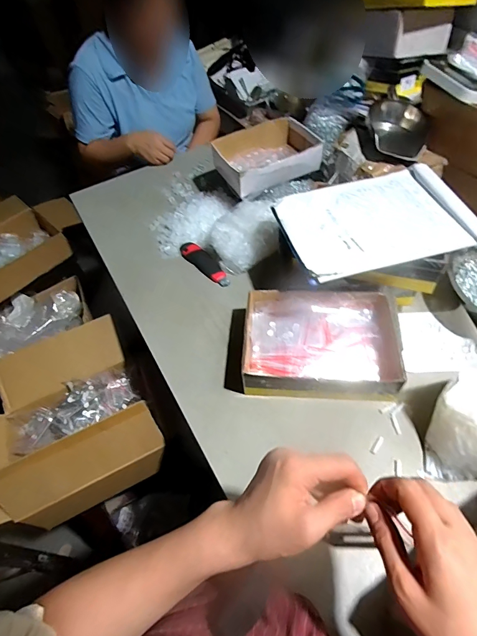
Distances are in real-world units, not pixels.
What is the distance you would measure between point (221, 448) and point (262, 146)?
0.731 m

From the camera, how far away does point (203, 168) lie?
3.407 ft

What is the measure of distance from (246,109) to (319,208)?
86.0cm

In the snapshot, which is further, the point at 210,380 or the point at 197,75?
the point at 197,75

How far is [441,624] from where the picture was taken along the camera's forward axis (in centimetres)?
24.1

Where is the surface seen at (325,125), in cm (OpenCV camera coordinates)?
(22.0, -48.7, 91.0)

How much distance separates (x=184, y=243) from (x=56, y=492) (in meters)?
0.560

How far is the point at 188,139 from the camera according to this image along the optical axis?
1.235m

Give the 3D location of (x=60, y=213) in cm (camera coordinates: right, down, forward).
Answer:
(-69.3, -40.8, 139.8)

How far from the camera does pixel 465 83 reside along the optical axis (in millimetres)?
674

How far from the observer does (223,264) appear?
77.9 cm

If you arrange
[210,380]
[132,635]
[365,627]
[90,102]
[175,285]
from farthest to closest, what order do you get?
[90,102], [175,285], [210,380], [365,627], [132,635]

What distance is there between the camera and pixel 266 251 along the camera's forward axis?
750 millimetres

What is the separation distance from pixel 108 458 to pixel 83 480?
59 mm

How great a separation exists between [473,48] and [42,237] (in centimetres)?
132.5

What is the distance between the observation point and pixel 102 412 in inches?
31.47

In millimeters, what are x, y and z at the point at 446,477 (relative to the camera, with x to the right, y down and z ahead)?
(295, 227, 510)

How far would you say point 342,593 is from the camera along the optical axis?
443mm

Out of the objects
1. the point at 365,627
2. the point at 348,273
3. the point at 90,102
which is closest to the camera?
the point at 365,627

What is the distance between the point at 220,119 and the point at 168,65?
28.4 centimetres

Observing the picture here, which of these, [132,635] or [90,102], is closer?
[132,635]

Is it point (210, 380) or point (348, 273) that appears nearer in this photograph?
point (348, 273)

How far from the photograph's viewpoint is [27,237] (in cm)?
128.0
